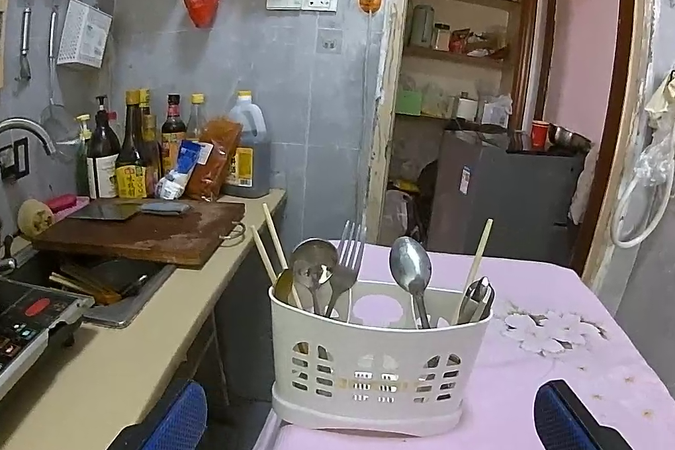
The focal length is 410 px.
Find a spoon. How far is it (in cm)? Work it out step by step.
Pixel: (312, 262)
Edge pixels: (290, 268), (328, 279)
Apparent span = √((328 − 290)² + (279 − 268)²) = 40 px
Actual span ≈ 3.4 cm
Distance = focal length × actual span / apparent span = 410 × 3.4 / 40 = 34.9 cm
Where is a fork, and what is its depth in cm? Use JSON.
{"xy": [345, 262], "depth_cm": 36.3}
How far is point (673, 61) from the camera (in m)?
0.825
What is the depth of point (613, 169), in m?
1.031
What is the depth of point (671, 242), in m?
0.916
